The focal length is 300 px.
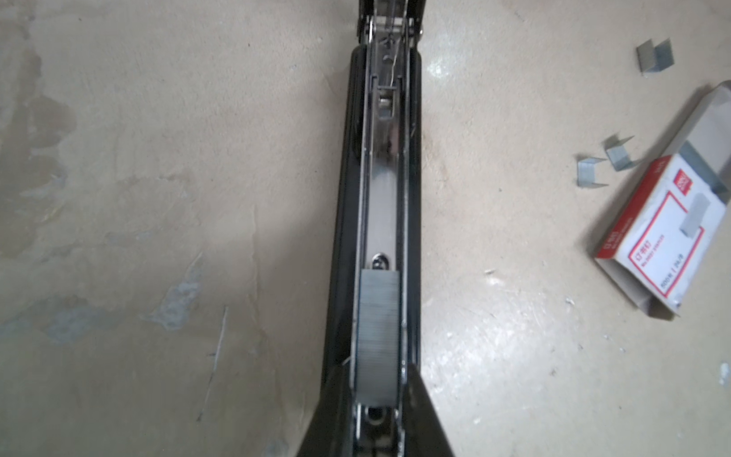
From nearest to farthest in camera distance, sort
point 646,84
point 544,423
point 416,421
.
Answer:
point 416,421 < point 544,423 < point 646,84

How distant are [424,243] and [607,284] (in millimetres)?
98

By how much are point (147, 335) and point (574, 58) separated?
237 millimetres

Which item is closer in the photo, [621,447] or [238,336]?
[238,336]

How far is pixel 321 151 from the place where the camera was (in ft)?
0.436

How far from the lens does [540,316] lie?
0.144 meters

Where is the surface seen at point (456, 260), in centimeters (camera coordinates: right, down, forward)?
(4.2, 1.3, 13.9)

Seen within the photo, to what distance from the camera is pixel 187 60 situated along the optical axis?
0.127m

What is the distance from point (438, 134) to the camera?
0.141 meters

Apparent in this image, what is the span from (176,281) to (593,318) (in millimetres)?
190

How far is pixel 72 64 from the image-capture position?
0.395 ft

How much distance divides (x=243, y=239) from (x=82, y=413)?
0.079m

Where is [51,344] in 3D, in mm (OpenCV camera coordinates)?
(-115, 39, 115)

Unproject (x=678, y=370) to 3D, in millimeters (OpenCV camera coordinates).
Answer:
(159, 67, 153)

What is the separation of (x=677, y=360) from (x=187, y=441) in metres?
0.229

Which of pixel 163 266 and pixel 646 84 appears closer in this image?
pixel 163 266

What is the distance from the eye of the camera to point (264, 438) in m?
0.124

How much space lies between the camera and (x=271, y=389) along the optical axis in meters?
0.125

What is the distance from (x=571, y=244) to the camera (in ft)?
0.487

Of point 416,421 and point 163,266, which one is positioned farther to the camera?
point 163,266

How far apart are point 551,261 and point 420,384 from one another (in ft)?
0.355

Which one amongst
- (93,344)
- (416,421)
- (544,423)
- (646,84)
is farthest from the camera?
(646,84)

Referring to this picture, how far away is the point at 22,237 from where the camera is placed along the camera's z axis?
11.5cm
